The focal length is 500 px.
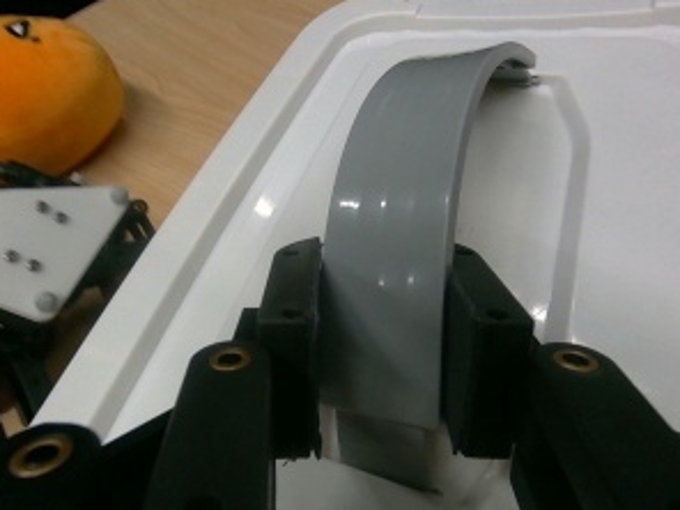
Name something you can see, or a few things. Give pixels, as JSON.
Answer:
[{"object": "lid", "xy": [665, 214]}]

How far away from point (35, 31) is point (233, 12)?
0.21 m

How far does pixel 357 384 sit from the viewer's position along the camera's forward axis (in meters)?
0.09

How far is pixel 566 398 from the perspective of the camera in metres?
0.07

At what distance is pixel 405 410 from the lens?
0.09m

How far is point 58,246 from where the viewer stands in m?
0.17

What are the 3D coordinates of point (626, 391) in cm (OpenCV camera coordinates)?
(3.8, 1.8, 6.7)

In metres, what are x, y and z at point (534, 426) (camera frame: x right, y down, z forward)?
(0.028, 0.025, 0.073)

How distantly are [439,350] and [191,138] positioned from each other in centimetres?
33.9

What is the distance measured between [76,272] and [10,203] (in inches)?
1.25

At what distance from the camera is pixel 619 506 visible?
49 millimetres

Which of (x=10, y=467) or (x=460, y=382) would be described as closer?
(x=10, y=467)

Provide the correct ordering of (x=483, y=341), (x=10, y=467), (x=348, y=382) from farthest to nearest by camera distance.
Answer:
(x=348, y=382) → (x=483, y=341) → (x=10, y=467)

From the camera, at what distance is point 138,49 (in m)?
0.47

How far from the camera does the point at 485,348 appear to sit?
0.07 m

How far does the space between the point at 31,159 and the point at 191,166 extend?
106 mm

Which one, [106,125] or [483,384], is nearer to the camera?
[483,384]

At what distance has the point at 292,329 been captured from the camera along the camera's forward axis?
76 mm
